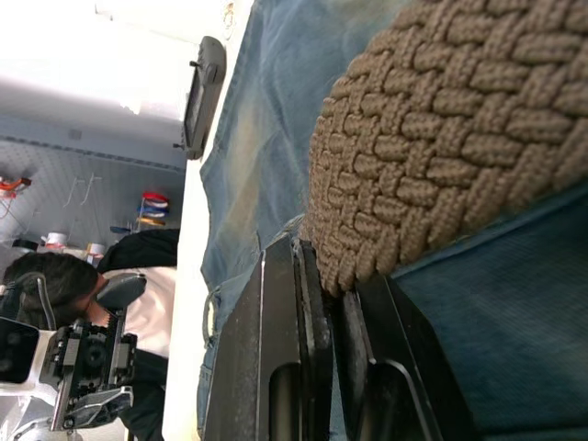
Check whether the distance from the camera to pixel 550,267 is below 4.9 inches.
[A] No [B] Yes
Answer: [B]
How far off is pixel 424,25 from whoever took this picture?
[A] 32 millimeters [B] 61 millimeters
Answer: [B]
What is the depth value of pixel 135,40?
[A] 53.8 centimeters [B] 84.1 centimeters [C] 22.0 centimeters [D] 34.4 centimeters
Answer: [B]
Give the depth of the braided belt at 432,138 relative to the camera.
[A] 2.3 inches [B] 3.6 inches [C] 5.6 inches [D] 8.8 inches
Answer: [A]
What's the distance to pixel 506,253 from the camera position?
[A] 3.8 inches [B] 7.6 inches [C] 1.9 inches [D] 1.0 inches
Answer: [A]
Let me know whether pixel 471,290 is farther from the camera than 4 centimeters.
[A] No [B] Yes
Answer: [B]
